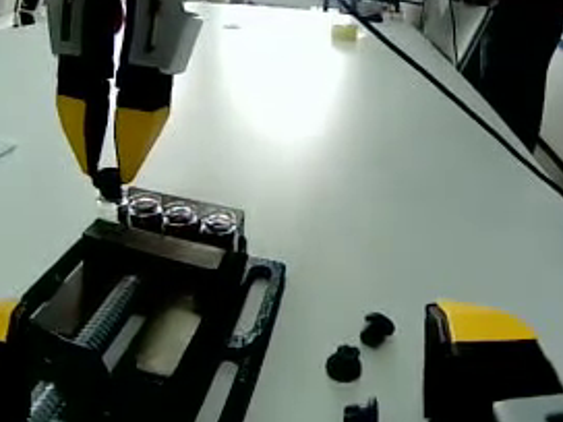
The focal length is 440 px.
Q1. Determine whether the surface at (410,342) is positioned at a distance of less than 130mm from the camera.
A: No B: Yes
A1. A

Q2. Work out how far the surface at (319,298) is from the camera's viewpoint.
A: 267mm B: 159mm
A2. A

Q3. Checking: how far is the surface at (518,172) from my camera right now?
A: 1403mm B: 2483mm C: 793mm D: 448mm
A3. D

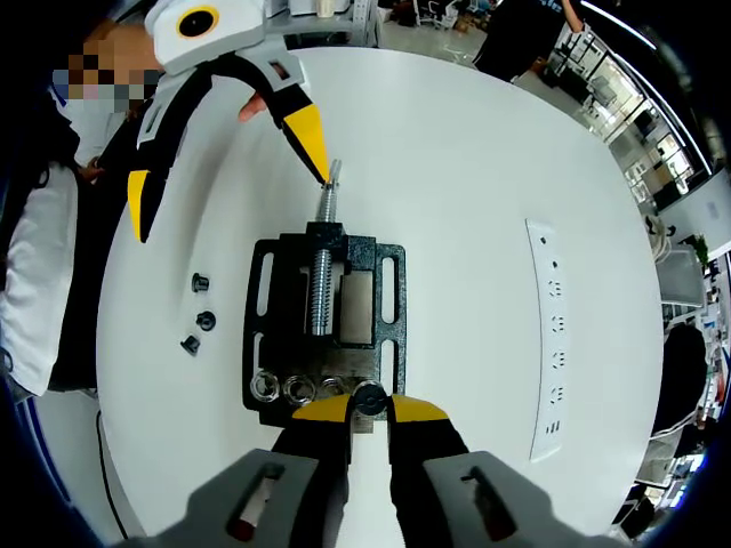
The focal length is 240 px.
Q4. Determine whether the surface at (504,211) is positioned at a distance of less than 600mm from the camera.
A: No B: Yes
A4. B

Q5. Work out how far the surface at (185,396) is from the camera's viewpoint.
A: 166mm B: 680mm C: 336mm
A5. A

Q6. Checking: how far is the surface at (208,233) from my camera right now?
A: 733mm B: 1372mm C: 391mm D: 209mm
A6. D

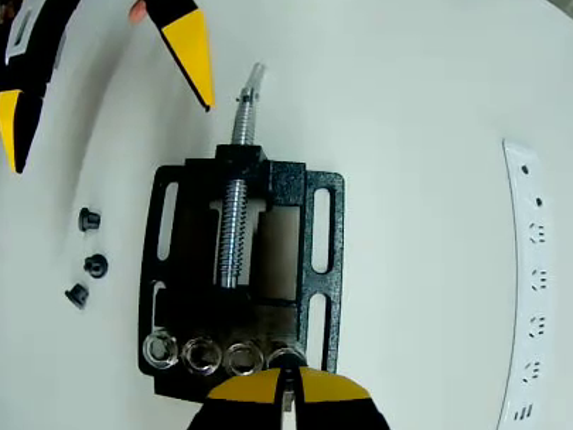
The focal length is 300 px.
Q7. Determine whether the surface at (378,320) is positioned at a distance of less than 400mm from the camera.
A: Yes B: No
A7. A

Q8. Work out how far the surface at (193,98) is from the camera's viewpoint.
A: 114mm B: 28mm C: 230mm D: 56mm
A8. C

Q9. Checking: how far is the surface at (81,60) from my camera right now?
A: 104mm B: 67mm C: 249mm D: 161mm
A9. C

